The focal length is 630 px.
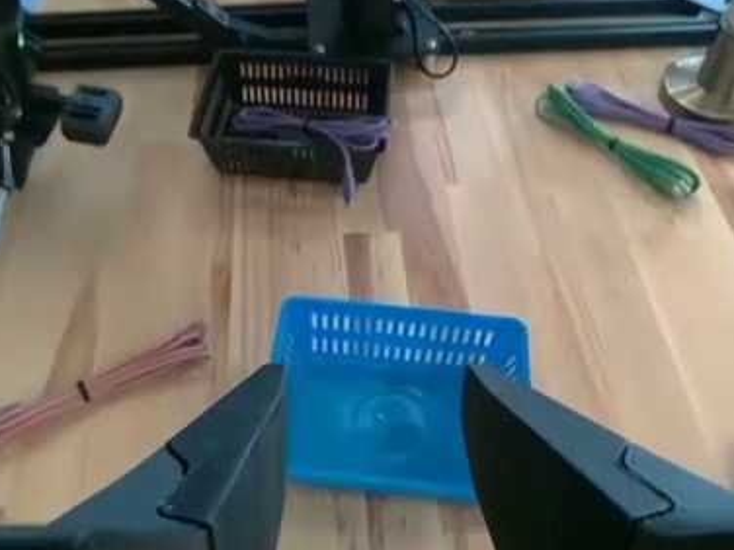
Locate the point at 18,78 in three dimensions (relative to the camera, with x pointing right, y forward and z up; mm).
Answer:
(-255, 445, 144)

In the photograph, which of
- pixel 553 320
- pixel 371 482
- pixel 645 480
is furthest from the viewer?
pixel 553 320

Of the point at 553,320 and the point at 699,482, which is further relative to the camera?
the point at 553,320

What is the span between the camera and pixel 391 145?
0.57m

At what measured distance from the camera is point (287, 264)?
0.49m

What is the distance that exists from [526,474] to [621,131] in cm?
57.6

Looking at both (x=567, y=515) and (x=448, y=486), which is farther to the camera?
(x=448, y=486)

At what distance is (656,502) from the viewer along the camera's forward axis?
62 mm

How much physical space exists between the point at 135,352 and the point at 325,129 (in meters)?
0.23

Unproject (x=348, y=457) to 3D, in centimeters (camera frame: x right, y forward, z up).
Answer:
(-1.2, 40.3, -11.7)

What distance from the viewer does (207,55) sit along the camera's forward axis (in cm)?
62.4

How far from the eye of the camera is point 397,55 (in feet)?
2.04

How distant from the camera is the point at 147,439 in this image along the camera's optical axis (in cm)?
40.6

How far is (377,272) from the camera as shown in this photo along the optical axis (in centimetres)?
49.2

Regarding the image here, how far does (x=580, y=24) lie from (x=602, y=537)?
0.70 metres

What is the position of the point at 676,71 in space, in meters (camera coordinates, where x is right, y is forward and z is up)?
(0.293, 0.620, 0.194)

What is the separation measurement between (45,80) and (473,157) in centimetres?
42.8

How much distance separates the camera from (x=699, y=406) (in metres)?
0.44

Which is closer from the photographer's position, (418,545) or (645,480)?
(645,480)

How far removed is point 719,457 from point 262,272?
0.34 meters

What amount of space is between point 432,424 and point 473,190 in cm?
21.7

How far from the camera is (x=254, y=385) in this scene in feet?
0.31

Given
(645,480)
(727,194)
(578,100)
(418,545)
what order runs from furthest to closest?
(578,100) → (727,194) → (418,545) → (645,480)
